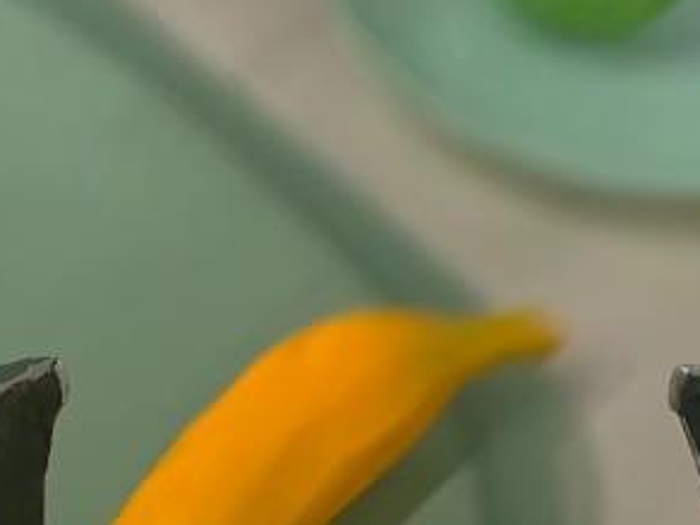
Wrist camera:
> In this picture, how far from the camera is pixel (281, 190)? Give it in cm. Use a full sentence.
The estimated depth of pixel (281, 190) from the camera is 26.1 cm.
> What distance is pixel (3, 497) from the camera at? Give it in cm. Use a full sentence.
The distance between the camera and pixel (3, 497) comes out to 8.1 cm.
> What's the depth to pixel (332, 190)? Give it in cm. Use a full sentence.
From the lens, pixel (332, 190) is about 26.1 cm away.
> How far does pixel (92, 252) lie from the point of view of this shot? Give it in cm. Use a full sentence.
The estimated depth of pixel (92, 252) from the camera is 24.9 cm.
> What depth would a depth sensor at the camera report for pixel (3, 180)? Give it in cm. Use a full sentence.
Pixel (3, 180) is at a depth of 26.0 cm.
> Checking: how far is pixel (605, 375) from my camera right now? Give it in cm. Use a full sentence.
From the viewpoint of this photo, pixel (605, 375) is 23.5 cm away.
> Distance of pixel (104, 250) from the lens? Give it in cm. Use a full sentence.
The depth of pixel (104, 250) is 24.9 cm.
